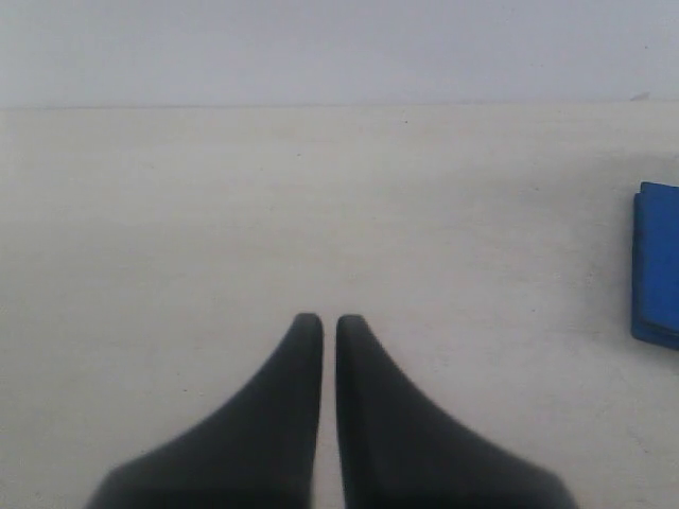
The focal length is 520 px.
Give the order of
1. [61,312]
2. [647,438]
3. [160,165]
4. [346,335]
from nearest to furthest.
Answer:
[346,335], [647,438], [61,312], [160,165]

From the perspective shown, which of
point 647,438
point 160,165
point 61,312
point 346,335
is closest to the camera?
point 346,335

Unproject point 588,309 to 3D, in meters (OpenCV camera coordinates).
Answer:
(0.177, 0.055, 0.372)

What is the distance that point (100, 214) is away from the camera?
48.2cm

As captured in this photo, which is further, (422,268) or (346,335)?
(422,268)

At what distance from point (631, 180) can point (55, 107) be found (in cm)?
67.4

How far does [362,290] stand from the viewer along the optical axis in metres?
0.392

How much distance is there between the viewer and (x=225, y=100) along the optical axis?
2.184 feet

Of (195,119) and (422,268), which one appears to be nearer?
(422,268)

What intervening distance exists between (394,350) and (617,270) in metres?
0.193

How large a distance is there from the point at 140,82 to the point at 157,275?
1.116ft

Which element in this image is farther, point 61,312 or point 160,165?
point 160,165

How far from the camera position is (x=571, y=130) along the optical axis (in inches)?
23.67

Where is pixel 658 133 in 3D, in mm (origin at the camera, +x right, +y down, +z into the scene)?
(360, -110, 591)

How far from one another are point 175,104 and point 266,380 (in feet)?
2.113

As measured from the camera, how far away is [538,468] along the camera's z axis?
279 mm

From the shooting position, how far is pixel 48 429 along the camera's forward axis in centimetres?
30.3

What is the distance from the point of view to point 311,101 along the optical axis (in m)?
0.667

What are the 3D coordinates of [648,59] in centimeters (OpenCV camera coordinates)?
(37.4, -20.6, 63.5)

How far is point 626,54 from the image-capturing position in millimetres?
631

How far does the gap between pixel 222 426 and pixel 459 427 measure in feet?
0.103

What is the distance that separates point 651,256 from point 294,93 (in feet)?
1.434

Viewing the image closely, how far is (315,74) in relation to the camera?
2.115ft
